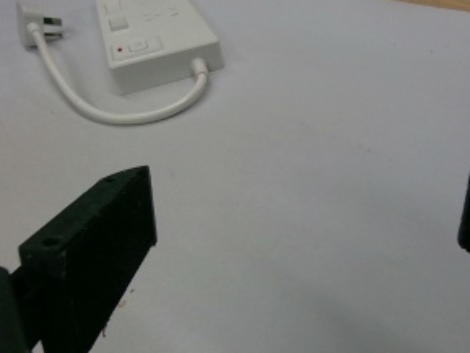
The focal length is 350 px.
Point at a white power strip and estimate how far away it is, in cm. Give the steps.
Pixel: (158, 34)
Opposite edges: (102, 40), (200, 17)
Span in the image = √((200 − 102)² + (40 − 17)²) = 101 px
True span ≈ 8.4 cm
Depth = focal length × true span / span in the image = 350 × 8.4 / 101 = 29.1 cm
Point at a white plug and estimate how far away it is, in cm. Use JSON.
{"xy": [30, 15], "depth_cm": 32.2}
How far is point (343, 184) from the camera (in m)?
0.195
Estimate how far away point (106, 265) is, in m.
0.071
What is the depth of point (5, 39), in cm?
36.1
